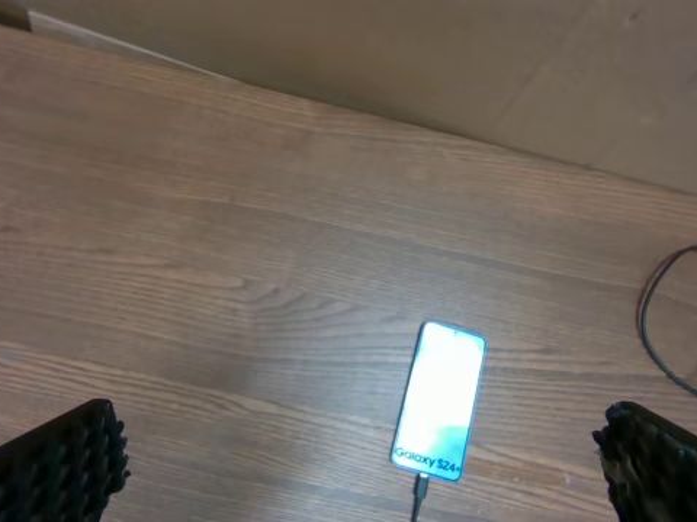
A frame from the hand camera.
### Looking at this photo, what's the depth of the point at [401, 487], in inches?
The depth is 19.0 in.

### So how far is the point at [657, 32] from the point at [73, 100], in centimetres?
63.5 cm or so.

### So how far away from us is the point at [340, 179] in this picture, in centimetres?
58.4 cm or so.

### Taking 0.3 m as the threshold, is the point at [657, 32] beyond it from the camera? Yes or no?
yes

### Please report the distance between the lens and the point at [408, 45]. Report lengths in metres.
About 0.512 m from the camera.

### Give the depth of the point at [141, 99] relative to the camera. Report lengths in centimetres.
Maybe 58.4 cm.

